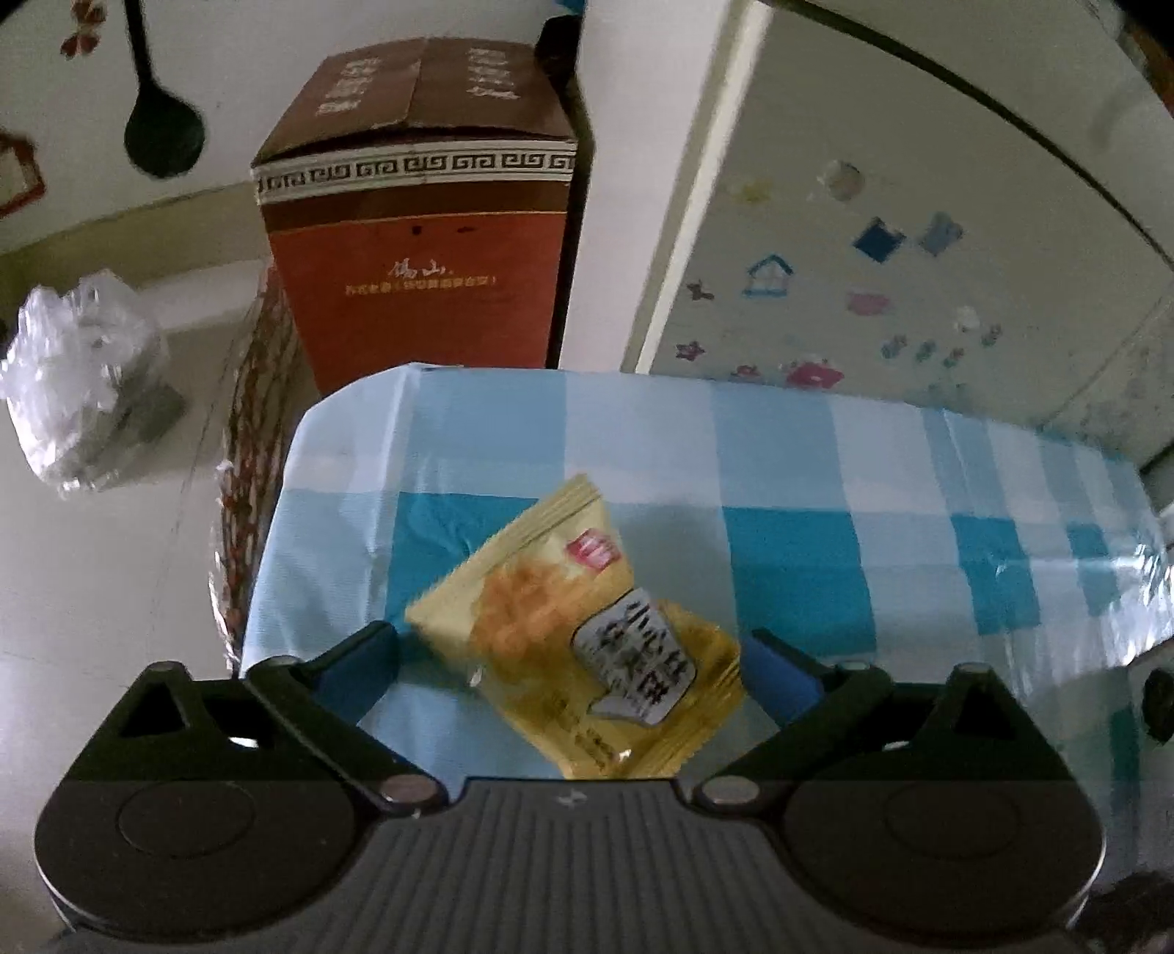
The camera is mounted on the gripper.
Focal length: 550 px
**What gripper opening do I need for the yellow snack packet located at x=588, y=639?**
0.049m

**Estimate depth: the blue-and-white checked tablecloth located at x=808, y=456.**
0.196m

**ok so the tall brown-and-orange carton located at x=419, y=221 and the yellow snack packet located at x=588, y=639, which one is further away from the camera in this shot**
the tall brown-and-orange carton

